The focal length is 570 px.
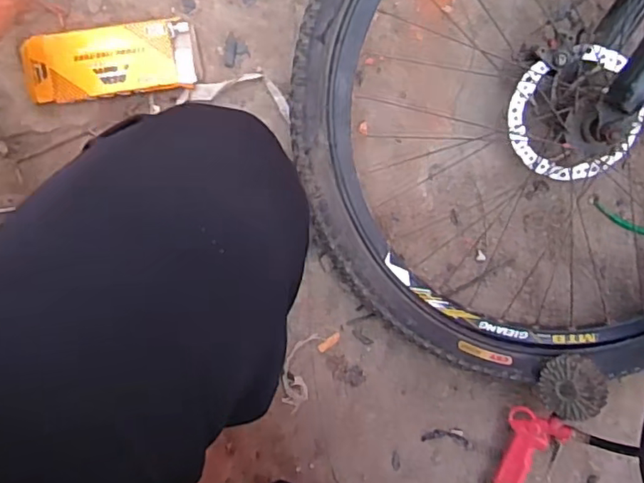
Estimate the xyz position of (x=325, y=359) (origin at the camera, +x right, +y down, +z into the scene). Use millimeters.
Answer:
(6, 148, 728)

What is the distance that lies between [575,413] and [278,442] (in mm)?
363

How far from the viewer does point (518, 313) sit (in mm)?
734

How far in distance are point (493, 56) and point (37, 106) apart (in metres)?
0.530

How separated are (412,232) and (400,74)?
0.196 metres

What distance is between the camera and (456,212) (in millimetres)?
704

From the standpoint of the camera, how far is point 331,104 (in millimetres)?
597

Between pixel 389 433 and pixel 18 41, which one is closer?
pixel 18 41

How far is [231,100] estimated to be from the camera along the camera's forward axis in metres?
0.684

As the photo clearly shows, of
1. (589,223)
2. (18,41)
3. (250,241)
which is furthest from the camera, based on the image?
(589,223)

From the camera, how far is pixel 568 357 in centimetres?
65.7

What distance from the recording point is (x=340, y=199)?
2.064ft

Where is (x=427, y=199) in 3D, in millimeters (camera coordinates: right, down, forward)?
(133, -52, 707)

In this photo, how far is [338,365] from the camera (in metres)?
0.730

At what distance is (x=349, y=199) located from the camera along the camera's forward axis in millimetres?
634

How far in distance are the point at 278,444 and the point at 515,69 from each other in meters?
0.547

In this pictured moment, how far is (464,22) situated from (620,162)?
10.03 inches

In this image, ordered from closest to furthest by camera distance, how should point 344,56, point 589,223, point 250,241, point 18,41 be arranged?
point 250,241 < point 344,56 < point 18,41 < point 589,223

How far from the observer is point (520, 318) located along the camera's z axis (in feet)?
2.396

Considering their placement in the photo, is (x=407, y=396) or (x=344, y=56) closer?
(x=344, y=56)

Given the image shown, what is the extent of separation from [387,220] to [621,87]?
0.989 ft

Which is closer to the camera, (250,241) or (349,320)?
(250,241)

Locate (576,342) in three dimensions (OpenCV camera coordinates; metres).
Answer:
(0.326, 0.129, 0.714)
